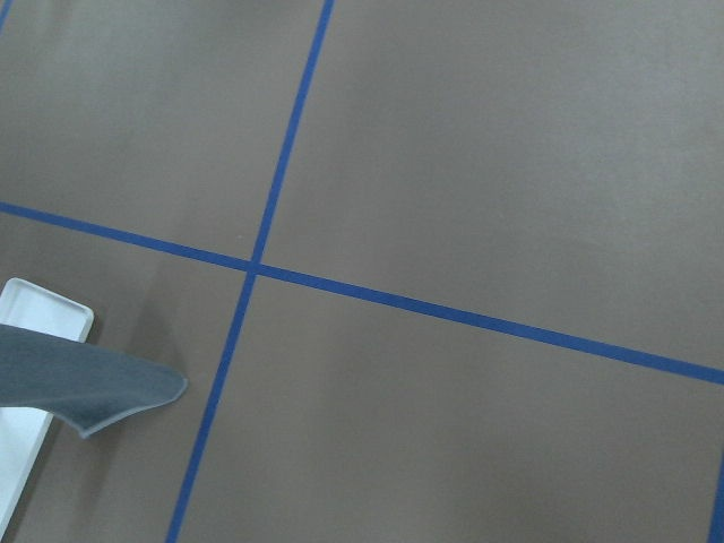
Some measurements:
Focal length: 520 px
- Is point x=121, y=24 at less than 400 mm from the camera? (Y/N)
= N.
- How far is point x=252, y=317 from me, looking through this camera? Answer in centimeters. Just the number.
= 47
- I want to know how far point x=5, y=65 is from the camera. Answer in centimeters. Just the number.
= 59
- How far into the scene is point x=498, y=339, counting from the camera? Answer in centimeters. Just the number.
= 42
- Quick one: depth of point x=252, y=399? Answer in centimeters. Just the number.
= 45
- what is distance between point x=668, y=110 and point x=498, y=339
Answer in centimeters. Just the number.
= 23
